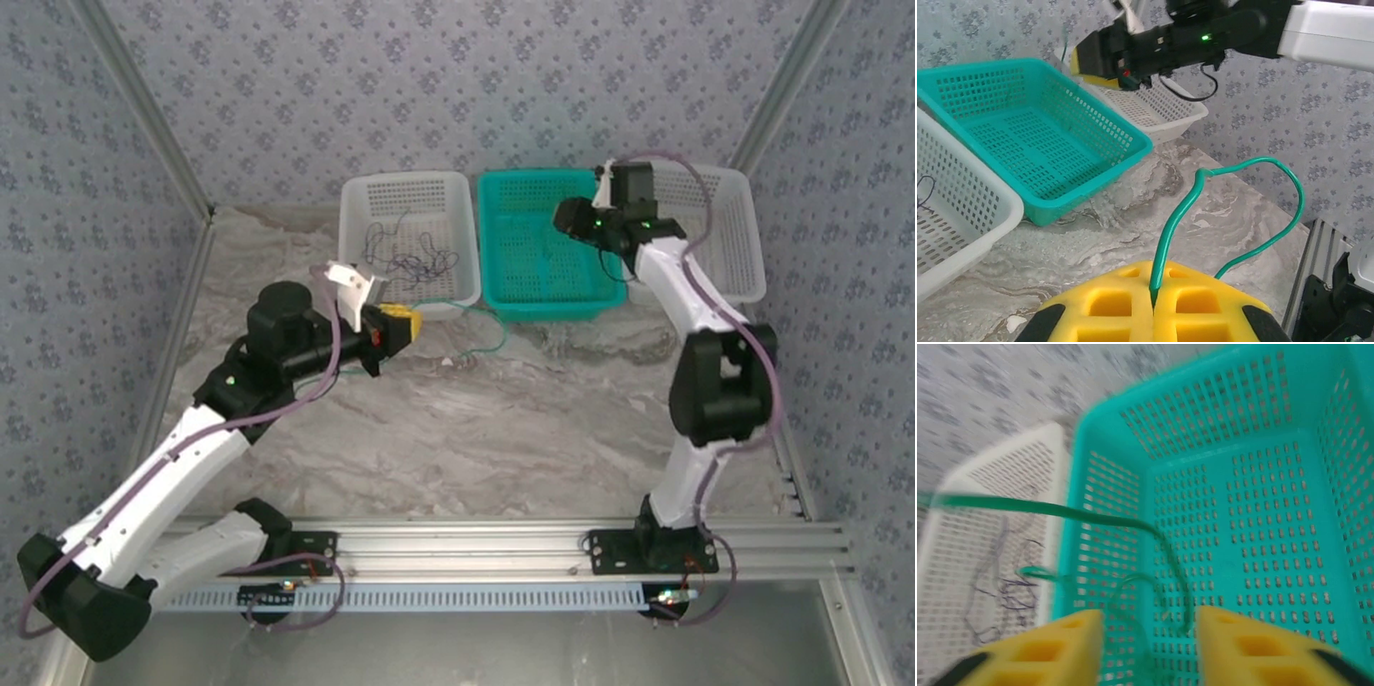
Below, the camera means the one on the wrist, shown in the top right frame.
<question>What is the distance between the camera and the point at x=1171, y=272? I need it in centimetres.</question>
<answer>roughly 8.2 centimetres</answer>
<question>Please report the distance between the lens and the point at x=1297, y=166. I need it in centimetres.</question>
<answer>roughly 70.3 centimetres</answer>
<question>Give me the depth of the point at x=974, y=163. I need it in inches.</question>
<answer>roughly 13.9 inches</answer>
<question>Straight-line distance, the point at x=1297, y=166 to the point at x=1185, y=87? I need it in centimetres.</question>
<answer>roughly 36.6 centimetres</answer>
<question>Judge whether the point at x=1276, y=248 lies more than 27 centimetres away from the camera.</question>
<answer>yes</answer>
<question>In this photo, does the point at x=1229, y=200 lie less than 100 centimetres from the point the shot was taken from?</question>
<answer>yes</answer>
